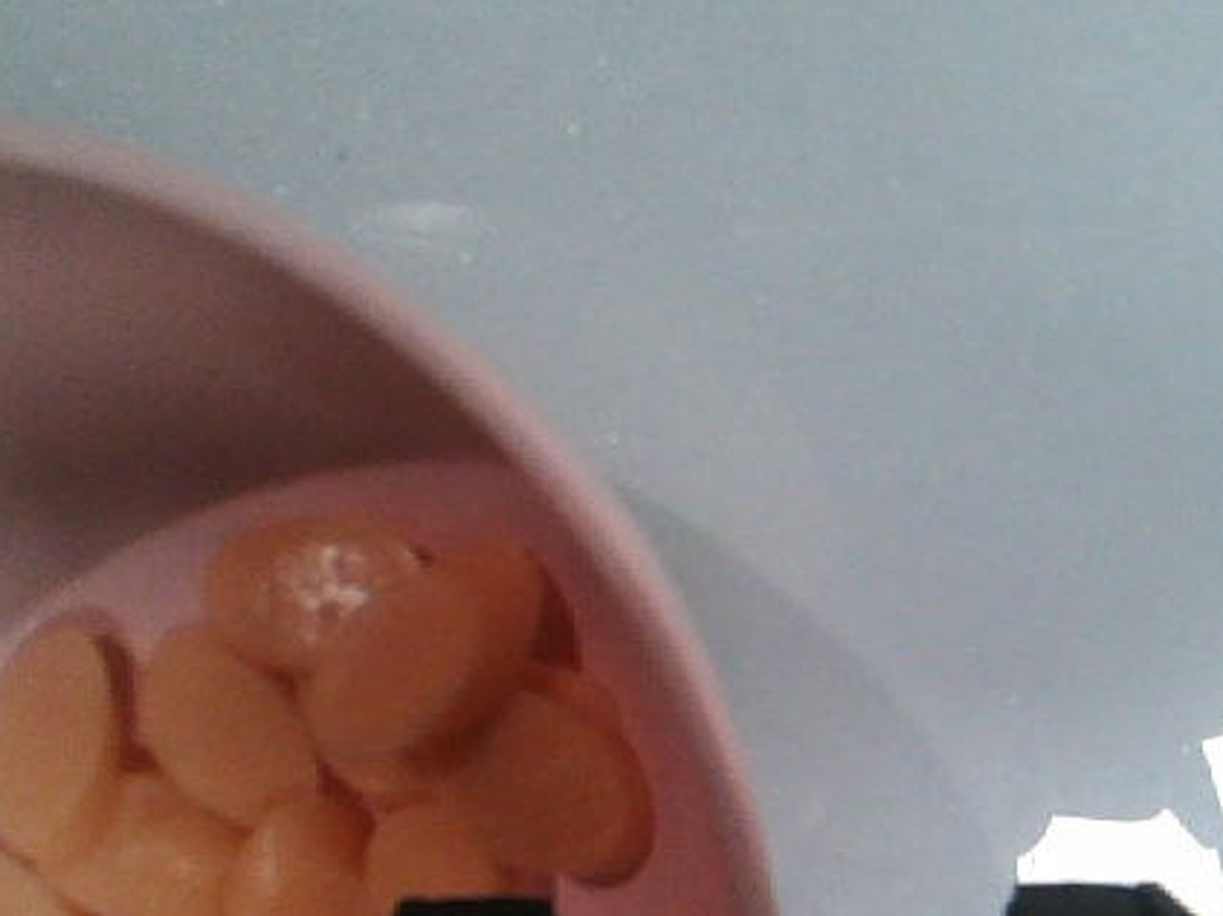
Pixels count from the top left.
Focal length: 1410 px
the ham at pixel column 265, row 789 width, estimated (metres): 0.021
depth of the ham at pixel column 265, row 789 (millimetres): 154
